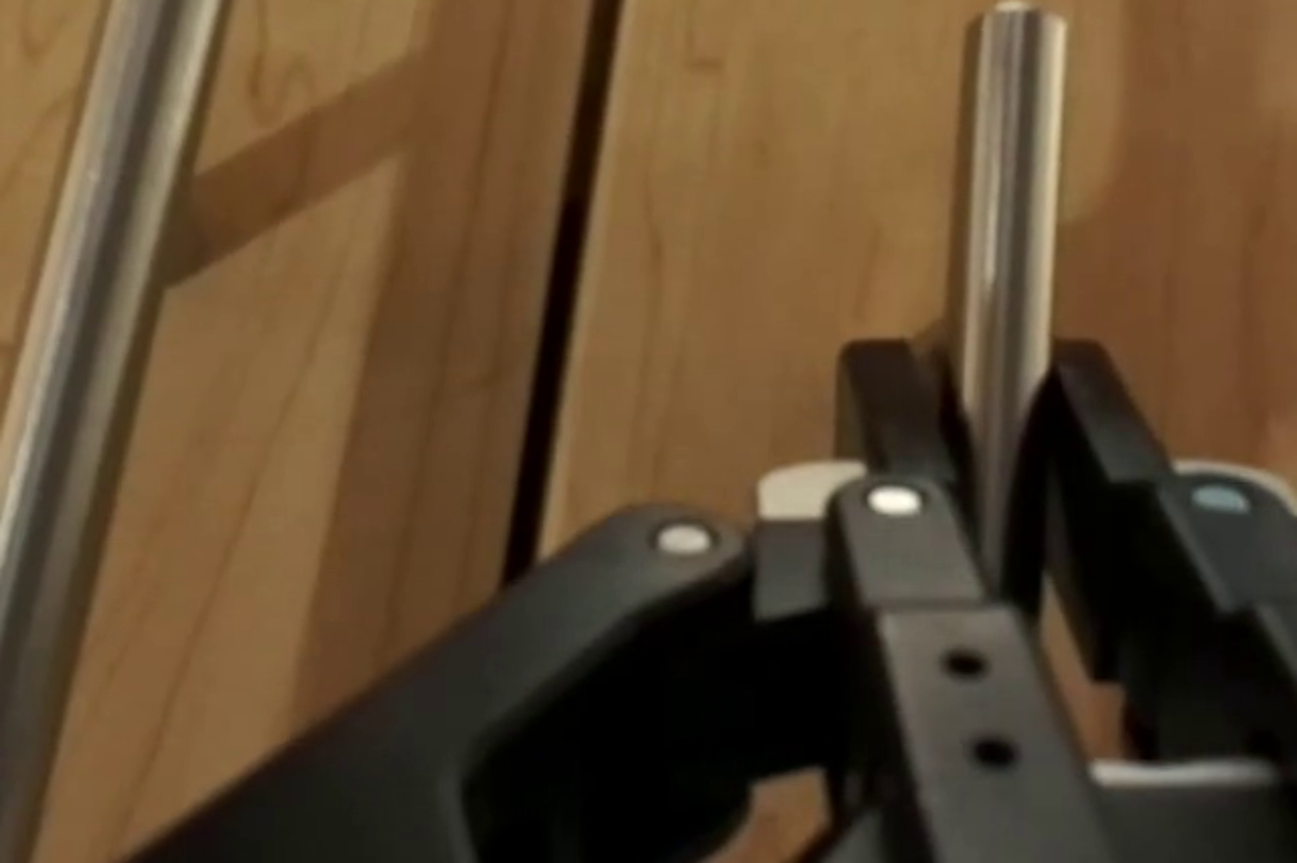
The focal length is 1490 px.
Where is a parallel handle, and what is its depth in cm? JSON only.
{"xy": [75, 387], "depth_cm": 14.2}
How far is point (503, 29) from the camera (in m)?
0.19
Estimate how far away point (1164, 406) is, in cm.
20.1
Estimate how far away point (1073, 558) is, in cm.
15.6
